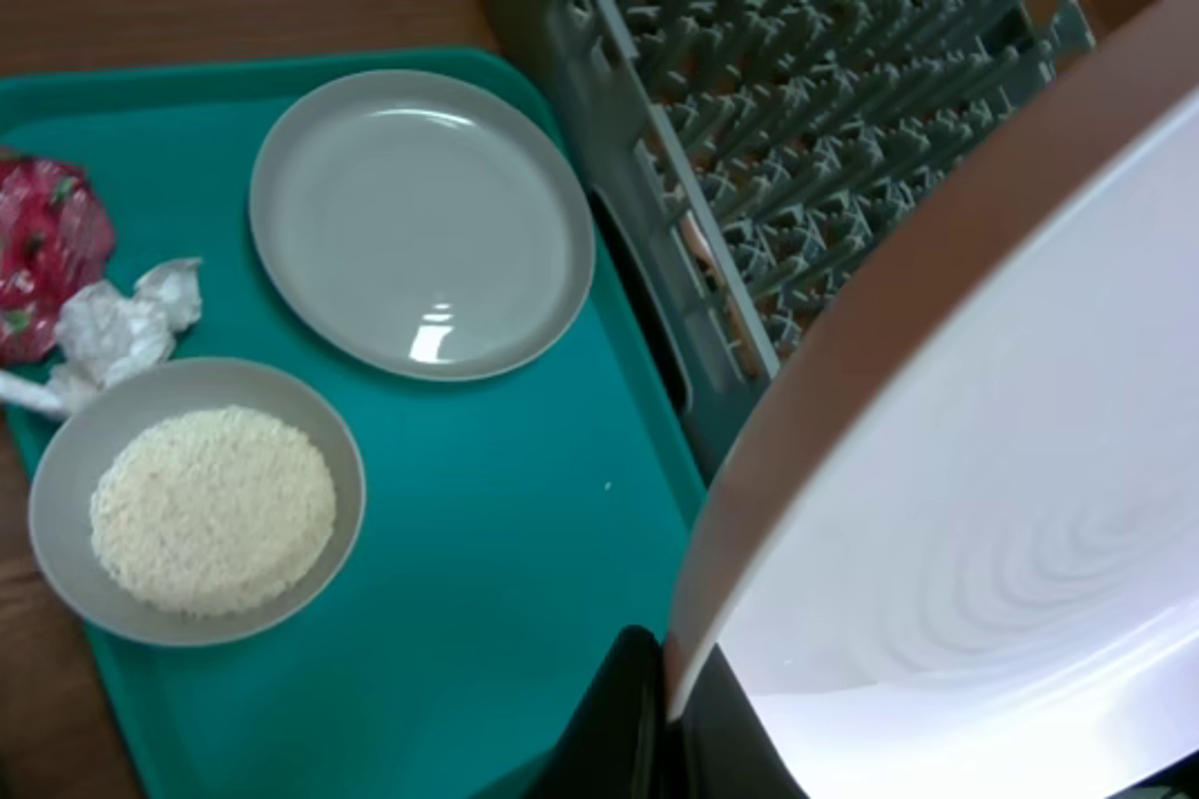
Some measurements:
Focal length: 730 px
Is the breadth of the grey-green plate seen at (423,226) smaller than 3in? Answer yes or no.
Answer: no
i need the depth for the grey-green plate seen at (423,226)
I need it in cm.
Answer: approximately 41.6cm
